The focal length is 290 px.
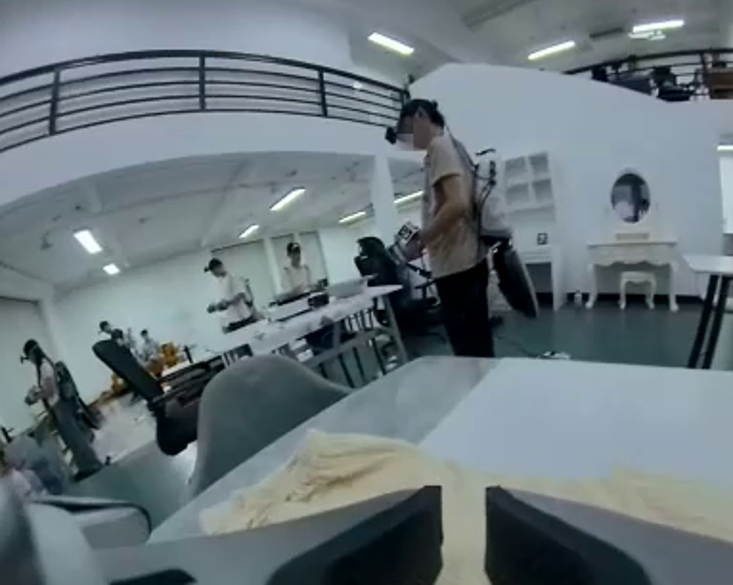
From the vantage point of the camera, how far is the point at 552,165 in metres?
2.942

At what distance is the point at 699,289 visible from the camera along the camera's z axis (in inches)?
71.67

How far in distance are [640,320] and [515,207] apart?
6.866 ft

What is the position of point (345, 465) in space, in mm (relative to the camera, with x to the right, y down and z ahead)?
(-32, 183, 287)

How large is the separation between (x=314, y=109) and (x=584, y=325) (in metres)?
4.189

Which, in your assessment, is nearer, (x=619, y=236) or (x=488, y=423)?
(x=488, y=423)

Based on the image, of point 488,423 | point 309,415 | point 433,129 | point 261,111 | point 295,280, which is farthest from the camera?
point 295,280

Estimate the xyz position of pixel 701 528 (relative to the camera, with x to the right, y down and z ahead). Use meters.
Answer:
(0.237, 0.174, 0.074)

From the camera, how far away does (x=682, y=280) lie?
1965 mm

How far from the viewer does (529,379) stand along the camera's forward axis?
392mm

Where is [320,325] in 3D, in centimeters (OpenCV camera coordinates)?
(-24.9, 17.5, 161.0)

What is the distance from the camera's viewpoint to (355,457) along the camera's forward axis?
0.956 feet

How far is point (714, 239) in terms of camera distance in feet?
5.415

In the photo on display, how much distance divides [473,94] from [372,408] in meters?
4.482

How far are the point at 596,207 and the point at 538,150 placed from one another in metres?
1.013

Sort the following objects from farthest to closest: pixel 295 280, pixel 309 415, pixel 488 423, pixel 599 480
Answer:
1. pixel 295 280
2. pixel 309 415
3. pixel 488 423
4. pixel 599 480

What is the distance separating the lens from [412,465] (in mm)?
283

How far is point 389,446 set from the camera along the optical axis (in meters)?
0.304

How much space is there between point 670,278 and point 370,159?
414.2 centimetres

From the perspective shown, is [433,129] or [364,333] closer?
[433,129]

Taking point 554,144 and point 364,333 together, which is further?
point 554,144

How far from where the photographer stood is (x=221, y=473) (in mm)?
607

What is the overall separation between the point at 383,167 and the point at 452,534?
4.513 metres
